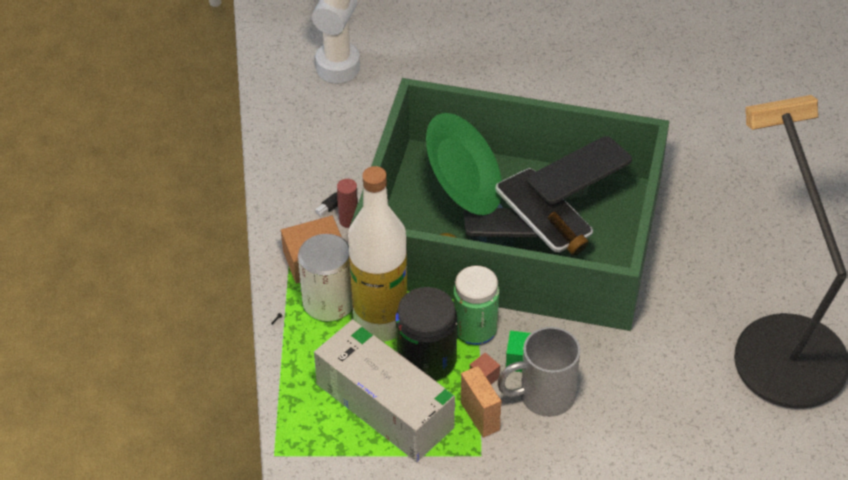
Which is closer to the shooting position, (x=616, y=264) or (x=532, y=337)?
(x=532, y=337)

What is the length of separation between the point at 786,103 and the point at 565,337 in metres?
0.42

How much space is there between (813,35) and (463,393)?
92.9 centimetres

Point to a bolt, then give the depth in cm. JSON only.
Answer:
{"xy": [568, 235], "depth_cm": 235.4}

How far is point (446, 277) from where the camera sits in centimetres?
236.6

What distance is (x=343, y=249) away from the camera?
2318 mm

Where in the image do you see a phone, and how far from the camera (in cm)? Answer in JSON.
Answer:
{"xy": [579, 169], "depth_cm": 242.2}

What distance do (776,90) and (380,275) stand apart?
0.80 meters

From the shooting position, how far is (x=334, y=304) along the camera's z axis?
2.35m

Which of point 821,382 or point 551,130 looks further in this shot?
point 551,130

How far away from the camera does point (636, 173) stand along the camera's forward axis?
253.8cm

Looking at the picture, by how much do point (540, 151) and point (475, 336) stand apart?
14.29 inches

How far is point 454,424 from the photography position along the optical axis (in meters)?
2.25

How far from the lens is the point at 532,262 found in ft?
7.54

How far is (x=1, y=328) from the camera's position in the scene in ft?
11.11

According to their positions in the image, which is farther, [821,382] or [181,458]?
[181,458]

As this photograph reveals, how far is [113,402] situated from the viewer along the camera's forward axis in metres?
3.27

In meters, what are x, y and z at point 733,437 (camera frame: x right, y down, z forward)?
(0.410, 0.262, 2.246)

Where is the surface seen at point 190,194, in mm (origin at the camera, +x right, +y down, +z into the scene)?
(-498, -97, 3614)
